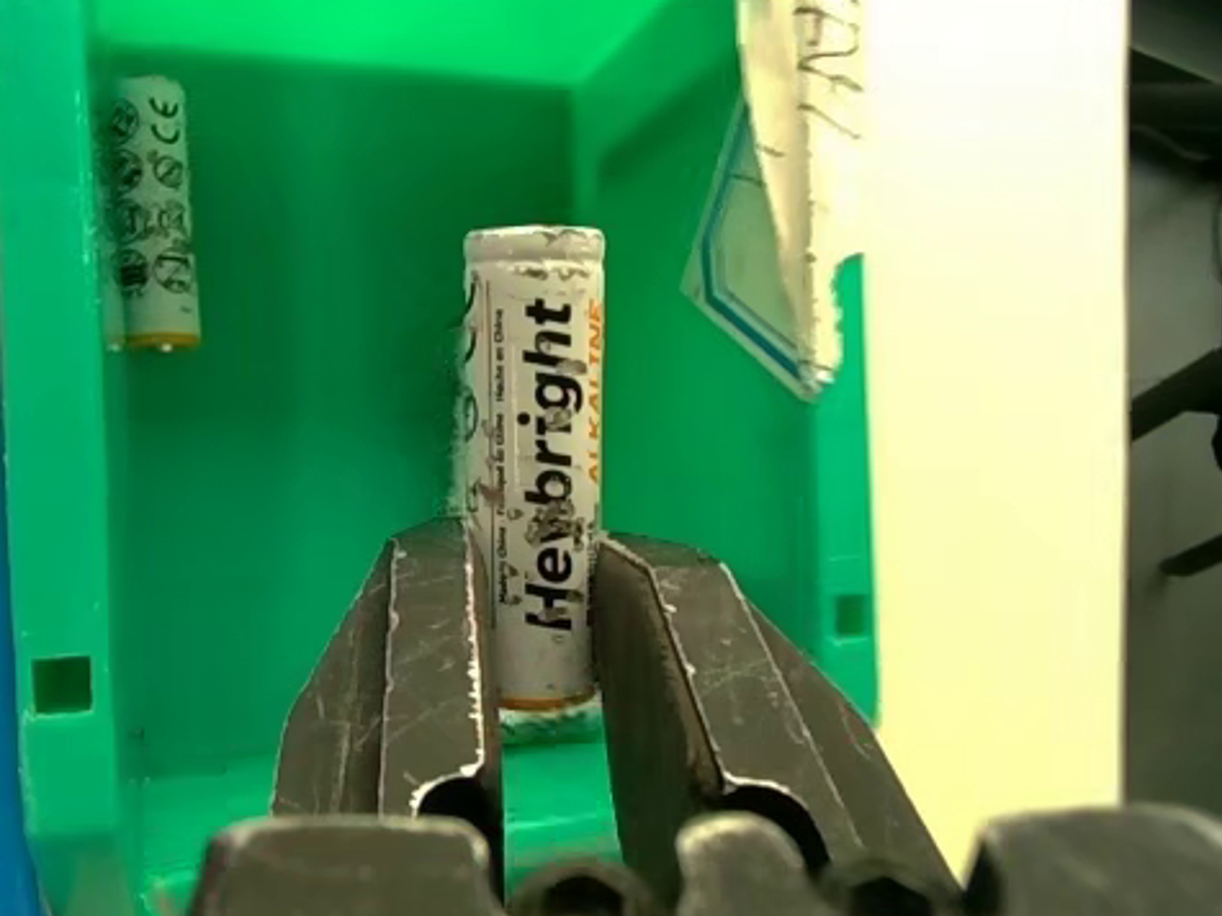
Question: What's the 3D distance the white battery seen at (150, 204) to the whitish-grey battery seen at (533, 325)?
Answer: 11.4 centimeters.

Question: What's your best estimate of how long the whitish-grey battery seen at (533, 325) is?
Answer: 4.7 centimeters.

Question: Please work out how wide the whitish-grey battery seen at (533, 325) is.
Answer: 1.4 centimeters.

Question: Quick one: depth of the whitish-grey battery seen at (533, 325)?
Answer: 9.9 centimeters.

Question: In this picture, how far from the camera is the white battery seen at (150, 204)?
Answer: 18.4 centimeters.

